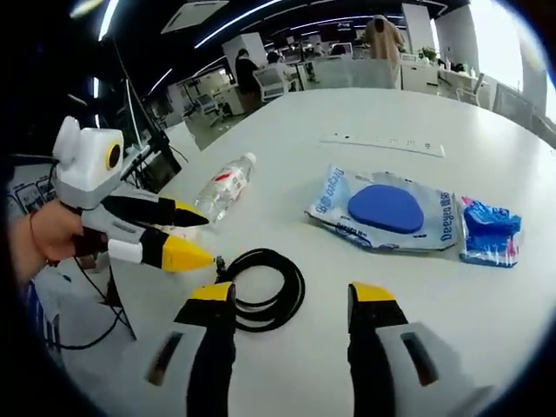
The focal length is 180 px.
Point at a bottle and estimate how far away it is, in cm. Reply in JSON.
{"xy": [224, 187], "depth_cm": 30.7}
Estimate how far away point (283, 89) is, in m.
2.435
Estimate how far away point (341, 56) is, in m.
1.806
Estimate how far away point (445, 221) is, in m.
0.170
